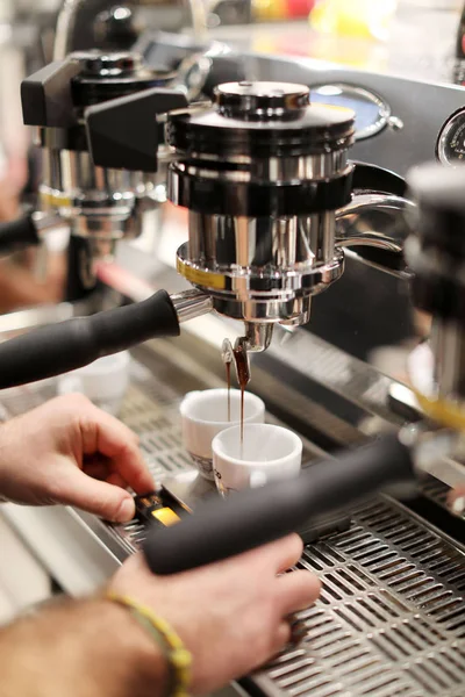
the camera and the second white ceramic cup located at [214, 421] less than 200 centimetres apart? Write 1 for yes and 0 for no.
1
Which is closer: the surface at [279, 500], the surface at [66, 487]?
The nearer one is the surface at [279, 500].
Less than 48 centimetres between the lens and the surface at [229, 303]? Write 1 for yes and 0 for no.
0
